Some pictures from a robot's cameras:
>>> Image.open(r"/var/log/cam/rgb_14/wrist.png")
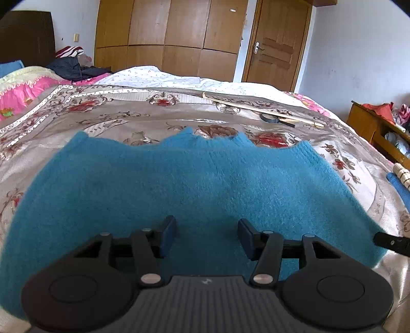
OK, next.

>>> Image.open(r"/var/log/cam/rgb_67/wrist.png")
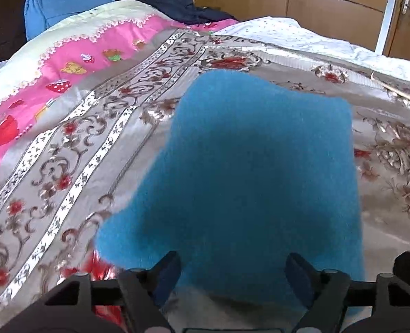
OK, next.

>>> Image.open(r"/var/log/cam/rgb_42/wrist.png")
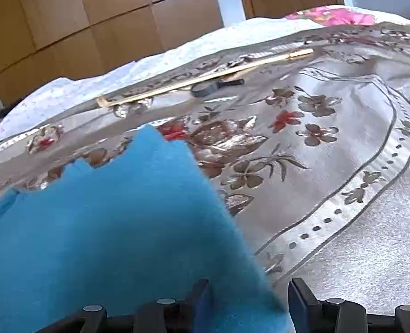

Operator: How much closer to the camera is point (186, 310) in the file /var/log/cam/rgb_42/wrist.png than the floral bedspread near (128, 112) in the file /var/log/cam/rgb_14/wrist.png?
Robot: 0.365 m.
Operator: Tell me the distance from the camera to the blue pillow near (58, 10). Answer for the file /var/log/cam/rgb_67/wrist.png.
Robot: 0.592 m.
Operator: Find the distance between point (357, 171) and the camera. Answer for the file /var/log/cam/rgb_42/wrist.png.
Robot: 0.246 m.
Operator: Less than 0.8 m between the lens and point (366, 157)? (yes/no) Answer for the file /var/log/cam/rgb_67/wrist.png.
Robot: Yes.
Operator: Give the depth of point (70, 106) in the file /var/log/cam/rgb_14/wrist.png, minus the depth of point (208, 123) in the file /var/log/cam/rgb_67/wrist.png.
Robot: 0.244 m.
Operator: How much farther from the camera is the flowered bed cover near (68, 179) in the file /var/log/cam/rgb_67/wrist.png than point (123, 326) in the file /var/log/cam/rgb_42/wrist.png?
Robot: 0.214 m.
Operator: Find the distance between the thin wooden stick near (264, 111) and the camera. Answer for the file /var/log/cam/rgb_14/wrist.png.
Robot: 0.611 m.
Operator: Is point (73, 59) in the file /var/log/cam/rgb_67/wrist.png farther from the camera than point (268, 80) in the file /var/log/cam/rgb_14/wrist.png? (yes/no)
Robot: No.
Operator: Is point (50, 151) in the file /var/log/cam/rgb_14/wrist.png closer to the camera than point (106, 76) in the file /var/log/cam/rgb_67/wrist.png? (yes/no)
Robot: Yes.
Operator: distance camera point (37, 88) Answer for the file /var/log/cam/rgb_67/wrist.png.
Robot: 0.400 m.
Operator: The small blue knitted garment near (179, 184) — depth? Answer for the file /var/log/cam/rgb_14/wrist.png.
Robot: 0.195 m.
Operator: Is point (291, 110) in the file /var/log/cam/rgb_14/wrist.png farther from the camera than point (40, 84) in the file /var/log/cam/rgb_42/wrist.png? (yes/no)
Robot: No.
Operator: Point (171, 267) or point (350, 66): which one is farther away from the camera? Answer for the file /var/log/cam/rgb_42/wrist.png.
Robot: Point (350, 66).
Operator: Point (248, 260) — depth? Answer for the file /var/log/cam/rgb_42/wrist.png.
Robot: 0.156 m.
